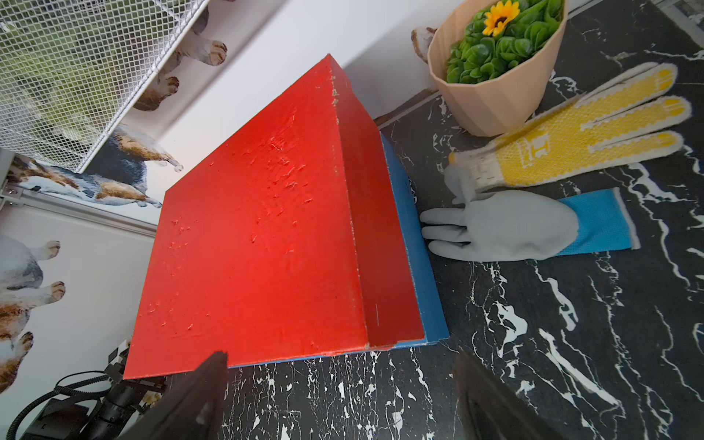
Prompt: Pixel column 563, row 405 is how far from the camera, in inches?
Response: 9.8 in.

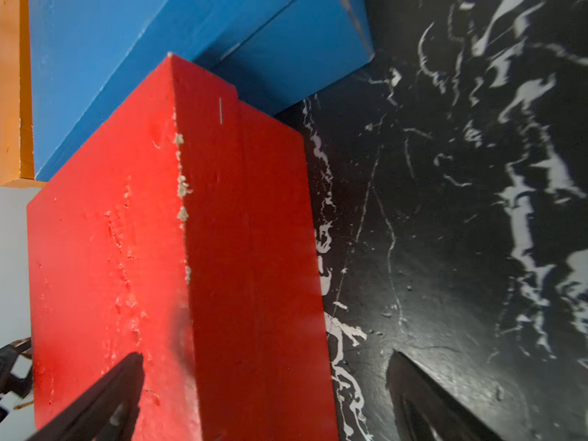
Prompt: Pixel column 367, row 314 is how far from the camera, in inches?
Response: 7.0 in.

